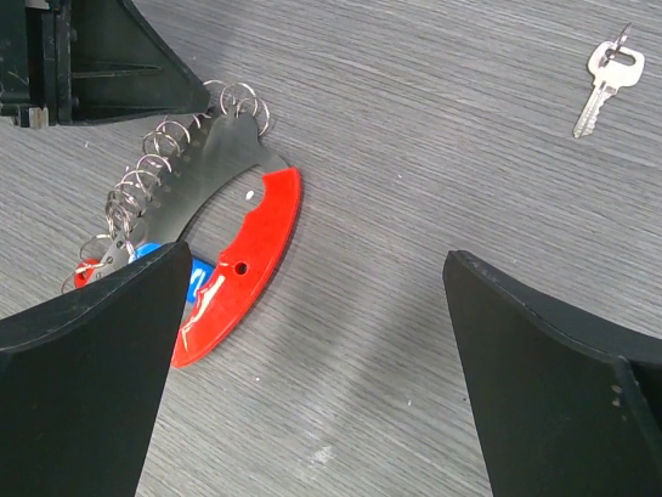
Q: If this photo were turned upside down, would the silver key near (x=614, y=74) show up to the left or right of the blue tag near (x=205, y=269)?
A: Left
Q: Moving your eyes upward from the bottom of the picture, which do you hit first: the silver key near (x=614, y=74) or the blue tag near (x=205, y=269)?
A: The blue tag
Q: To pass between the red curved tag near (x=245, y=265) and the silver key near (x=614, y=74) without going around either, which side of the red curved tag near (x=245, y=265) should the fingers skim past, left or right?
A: Right
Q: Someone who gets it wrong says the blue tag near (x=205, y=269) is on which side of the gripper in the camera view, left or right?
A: Right
